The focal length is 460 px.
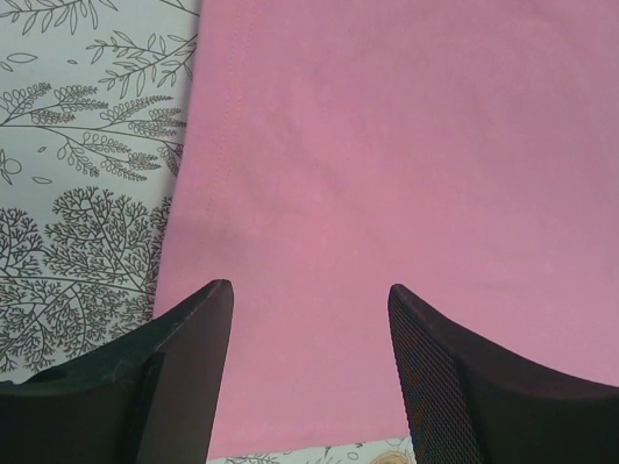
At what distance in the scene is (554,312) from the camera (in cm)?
32.4

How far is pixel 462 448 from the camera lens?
77 millimetres

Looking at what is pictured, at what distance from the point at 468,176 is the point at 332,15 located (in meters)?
0.12

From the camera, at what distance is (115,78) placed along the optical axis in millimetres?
177

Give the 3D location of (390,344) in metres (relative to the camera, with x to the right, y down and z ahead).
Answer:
(0.048, 0.066, 0.267)

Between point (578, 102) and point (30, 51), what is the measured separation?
0.29 metres

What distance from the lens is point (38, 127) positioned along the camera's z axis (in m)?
0.17

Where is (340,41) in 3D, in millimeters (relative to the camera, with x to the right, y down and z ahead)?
(14, -88, 211)

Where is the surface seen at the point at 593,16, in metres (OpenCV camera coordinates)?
(0.171, -0.129, 0.271)

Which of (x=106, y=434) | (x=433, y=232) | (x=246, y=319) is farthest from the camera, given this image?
(x=433, y=232)

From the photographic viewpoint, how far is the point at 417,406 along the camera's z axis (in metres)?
0.11

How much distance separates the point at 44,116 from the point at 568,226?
0.31 metres

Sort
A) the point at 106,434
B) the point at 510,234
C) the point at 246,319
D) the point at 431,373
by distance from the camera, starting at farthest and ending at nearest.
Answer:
the point at 510,234, the point at 246,319, the point at 431,373, the point at 106,434

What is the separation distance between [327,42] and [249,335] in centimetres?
14.5

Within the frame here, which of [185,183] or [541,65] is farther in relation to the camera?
[541,65]

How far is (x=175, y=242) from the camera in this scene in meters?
0.20

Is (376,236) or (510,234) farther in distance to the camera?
(510,234)

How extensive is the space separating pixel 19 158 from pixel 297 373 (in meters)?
0.16

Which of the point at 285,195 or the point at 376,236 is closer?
the point at 285,195

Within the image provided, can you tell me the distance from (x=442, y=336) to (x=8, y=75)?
171 mm

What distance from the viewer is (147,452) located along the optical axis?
2.99 inches

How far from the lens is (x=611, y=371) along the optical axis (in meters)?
0.37

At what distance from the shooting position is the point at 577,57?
273 millimetres
